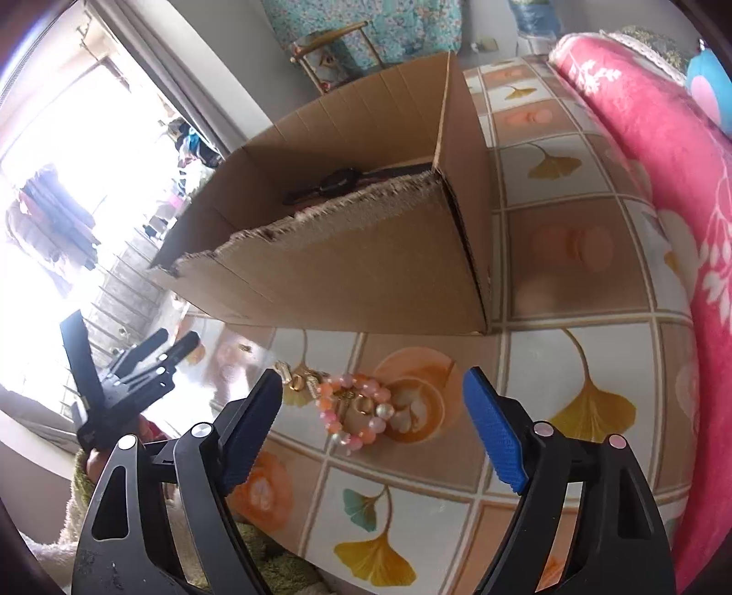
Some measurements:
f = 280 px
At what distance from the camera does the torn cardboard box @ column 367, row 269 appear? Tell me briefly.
Roughly 12.0 cm from the viewpoint.
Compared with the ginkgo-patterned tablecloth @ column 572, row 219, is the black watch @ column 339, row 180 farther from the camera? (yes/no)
Yes
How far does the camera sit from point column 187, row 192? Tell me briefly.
Maybe 130.9 cm.
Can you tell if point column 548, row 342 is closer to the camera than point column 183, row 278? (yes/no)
Yes
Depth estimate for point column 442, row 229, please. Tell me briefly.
It's 9.0 cm away.
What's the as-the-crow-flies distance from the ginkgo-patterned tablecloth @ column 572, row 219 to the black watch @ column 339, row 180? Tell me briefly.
approx 24.1 cm
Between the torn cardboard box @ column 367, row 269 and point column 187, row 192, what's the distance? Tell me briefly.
Close to 173.4 cm.
